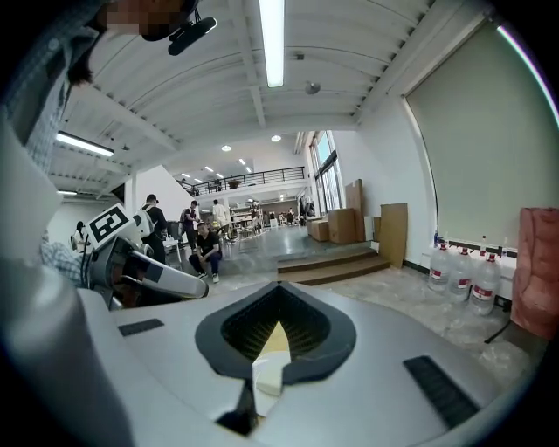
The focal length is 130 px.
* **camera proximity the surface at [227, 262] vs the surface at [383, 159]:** the surface at [383, 159]
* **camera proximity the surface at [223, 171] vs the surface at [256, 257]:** the surface at [256, 257]
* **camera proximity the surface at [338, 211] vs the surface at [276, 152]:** the surface at [338, 211]
